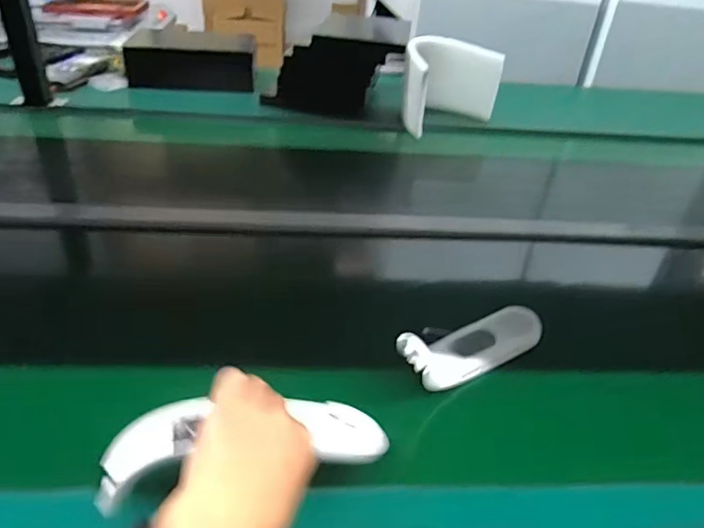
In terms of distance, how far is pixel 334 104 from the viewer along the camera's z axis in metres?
1.121

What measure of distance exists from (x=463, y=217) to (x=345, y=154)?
30.5 centimetres

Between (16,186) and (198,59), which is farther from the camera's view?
(16,186)

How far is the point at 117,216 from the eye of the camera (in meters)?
1.091

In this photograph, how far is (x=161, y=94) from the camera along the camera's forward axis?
1.145 m

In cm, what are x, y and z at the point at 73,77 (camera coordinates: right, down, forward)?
(-58.6, -39.3, 112.1)

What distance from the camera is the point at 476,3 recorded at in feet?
5.023

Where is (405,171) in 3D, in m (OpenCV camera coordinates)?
(0.113, -0.195, 1.121)

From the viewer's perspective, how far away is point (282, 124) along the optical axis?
1177mm

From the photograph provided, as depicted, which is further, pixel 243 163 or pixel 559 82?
pixel 559 82

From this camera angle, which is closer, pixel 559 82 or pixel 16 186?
pixel 559 82

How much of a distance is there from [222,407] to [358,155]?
92.2 cm

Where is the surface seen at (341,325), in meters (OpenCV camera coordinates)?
(-0.024, 0.139, 1.210)

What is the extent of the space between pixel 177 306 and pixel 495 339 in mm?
808

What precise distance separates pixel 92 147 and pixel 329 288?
0.607m

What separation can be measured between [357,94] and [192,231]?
479 millimetres

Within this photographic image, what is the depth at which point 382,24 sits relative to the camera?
5.224 feet

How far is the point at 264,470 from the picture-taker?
287 mm

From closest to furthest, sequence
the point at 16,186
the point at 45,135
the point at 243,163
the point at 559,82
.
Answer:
1. the point at 45,135
2. the point at 243,163
3. the point at 559,82
4. the point at 16,186

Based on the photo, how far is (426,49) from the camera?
1104 millimetres

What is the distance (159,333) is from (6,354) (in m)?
0.283

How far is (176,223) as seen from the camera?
3.886ft

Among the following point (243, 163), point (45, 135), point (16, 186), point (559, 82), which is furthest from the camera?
point (16, 186)
